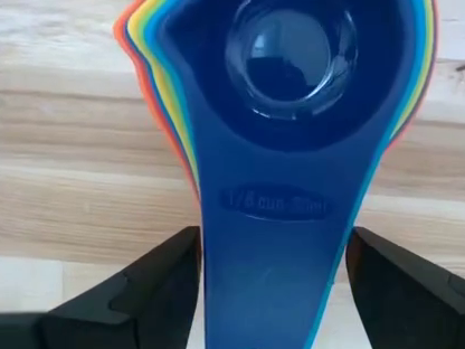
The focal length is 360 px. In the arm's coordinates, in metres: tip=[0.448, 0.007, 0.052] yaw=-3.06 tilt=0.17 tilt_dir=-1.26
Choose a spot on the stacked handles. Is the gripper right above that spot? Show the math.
Stacked handles: pixel (269, 270)
Going straight down, the gripper lands at: (277, 243)
Offset right in the image ≈ -0.002 m
Offset up in the image ≈ -0.001 m
Image right, in the arm's axes = (cos(yaw), sin(yaw)) = (cos(-3.06), sin(-3.06)) = (-0.997, -0.082)
Image up, in the arm's axes = (-sin(yaw), cos(yaw)) = (0.082, -0.997)
Move = offset right × image right + offset up × image up = -0.002 × (-0.997, -0.082) + (-0.001) × (0.082, -0.997) = (0.002, 0.001) m
New position = tip + move = (0.448, 0.007) + (0.002, 0.001) = (0.450, 0.008) m
Distance to move = √(0.002² + 0.001²) = 0.002 m
Lined up (within 0.02 m)? 0.002 < 0.02, so yes
